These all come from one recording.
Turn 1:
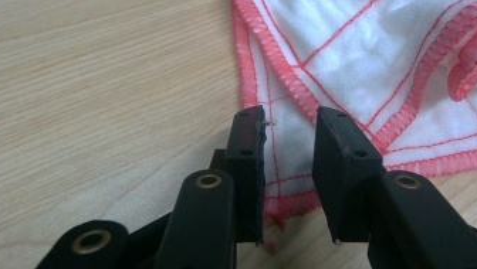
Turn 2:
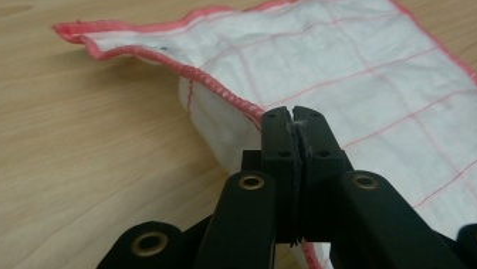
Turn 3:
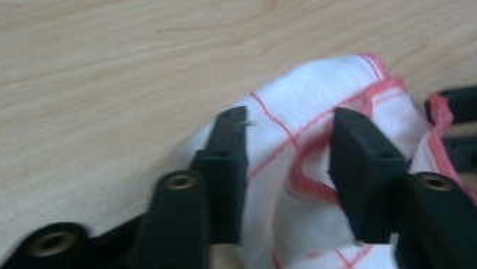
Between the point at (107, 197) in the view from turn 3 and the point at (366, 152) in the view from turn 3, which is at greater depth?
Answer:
the point at (107, 197) in the view from turn 3
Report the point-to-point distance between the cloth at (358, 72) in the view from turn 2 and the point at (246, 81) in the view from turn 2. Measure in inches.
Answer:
3.3 inches
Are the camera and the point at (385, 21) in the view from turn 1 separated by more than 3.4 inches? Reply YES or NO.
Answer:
YES
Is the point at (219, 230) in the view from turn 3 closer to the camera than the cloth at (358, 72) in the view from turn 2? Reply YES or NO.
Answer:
YES
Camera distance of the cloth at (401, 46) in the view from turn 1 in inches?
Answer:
4.9 inches
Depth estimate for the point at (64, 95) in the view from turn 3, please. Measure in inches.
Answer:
6.9 inches
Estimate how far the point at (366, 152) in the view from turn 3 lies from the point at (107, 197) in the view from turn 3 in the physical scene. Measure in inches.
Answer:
4.8 inches
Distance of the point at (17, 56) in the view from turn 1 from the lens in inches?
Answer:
5.6 inches
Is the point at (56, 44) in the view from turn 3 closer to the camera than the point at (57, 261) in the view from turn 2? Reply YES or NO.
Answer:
NO
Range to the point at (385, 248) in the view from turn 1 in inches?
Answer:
2.4 inches
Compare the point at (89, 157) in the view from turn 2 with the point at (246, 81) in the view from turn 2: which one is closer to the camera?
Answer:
the point at (89, 157) in the view from turn 2
